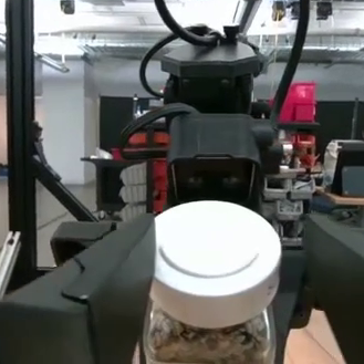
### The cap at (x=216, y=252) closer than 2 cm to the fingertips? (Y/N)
Y

